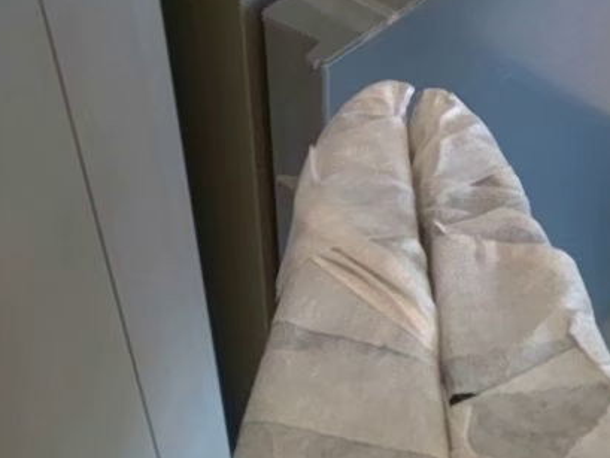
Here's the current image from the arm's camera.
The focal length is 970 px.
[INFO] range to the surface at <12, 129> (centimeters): 48
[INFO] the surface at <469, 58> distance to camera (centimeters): 62
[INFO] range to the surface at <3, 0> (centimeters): 44
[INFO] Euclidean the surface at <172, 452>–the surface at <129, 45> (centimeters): 39
